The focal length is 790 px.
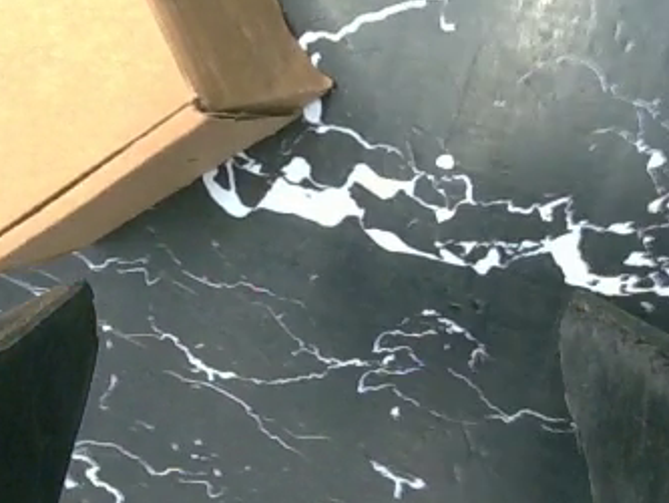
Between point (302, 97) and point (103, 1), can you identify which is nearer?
point (103, 1)

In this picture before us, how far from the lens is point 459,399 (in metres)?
0.214

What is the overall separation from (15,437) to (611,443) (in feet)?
0.292

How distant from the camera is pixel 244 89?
0.602ft

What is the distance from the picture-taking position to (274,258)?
0.754 ft

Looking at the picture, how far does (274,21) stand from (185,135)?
53 millimetres

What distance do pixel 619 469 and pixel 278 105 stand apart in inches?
4.66

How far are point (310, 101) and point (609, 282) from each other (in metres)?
0.090

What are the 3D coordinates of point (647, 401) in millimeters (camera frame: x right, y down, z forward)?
(43, 20, 108)

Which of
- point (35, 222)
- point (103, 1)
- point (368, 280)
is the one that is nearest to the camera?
point (103, 1)

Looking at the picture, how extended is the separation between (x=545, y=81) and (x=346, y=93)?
0.053m

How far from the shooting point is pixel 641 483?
111 millimetres

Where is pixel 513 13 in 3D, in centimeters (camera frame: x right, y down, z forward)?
(4.4, -5.8, 19.0)

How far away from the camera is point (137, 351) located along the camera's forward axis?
258mm

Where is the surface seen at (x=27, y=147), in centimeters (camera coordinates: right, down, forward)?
(-7.6, -2.6, 19.2)

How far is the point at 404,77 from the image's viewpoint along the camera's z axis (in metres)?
0.204

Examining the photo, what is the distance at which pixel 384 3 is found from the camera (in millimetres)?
202

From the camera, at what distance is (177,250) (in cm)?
24.4

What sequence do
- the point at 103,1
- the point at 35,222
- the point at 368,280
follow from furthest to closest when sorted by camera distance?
1. the point at 368,280
2. the point at 35,222
3. the point at 103,1

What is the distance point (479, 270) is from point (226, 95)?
7.9cm

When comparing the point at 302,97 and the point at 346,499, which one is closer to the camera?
the point at 302,97

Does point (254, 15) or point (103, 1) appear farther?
point (254, 15)

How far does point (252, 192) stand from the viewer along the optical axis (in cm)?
22.9
